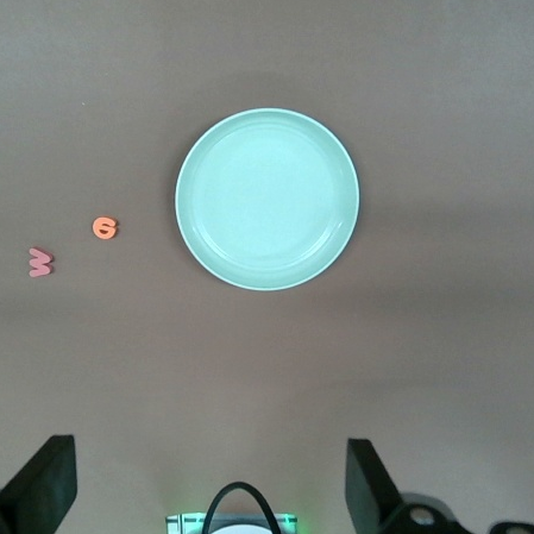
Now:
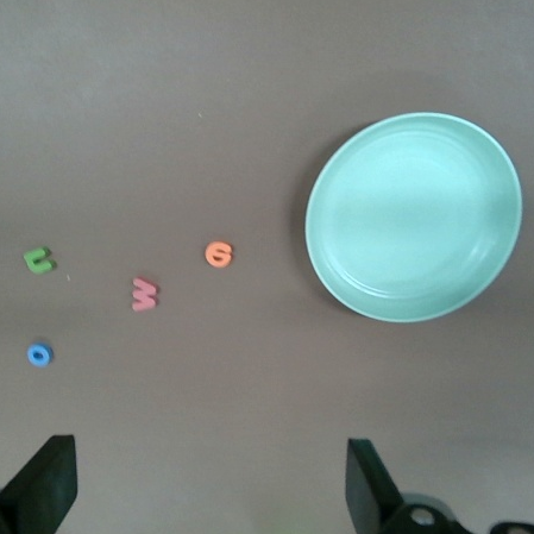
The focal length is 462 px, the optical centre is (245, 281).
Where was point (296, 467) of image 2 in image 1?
[185, 423]
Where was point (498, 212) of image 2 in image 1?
[343, 196]
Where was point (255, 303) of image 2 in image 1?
[139, 273]
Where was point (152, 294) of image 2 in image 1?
[47, 262]
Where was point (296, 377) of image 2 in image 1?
[180, 340]
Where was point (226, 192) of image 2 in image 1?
[109, 172]
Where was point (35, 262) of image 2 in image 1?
out of view
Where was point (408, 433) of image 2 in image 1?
[281, 392]
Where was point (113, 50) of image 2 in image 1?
[3, 43]
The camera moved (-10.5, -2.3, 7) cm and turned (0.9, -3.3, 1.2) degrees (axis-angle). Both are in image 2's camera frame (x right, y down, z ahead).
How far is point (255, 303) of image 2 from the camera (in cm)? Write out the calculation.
Match in image 1: (139, 273)
Lens distortion: small
With the camera's turn undone = (139, 273) rotated by (-0.9, 3.3, -1.2) degrees = (167, 282)
Disparity in x = 167 - 255 = -88 px
Pixels from centre = 167 - 245 = -78 px
Depth = (focal length * move right - pixels from centre * move ahead) / disparity = (462 * (-10.5) - (-78) * 7) / (-88) = (-4851 - (-546)) / (-88) = -4305 / (-88) = 48.9 cm
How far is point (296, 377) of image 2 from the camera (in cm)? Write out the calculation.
Match in image 1: (180, 340)
Lens distortion: small
With the camera's turn undone = (180, 340) rotated by (-0.9, 3.3, -1.2) degrees = (208, 348)
Disparity in x = 208 - 296 = -88 px
Pixels from centre = 208 - 245 = -37 px
Depth = (focal length * move right - pixels from centre * move ahead) / disparity = (462 * (-10.5) - (-37) * 7) / (-88) = (-4851 - (-259)) / (-88) = -4592 / (-88) = 52.2 cm
